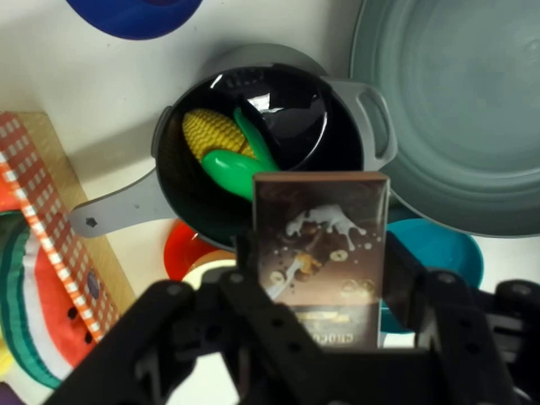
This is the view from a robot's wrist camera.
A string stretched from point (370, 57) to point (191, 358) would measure 0.226m.
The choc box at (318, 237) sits 0.151m from the camera.
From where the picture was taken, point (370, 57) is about 0.273m away.
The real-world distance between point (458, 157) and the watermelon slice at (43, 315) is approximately 0.303m.
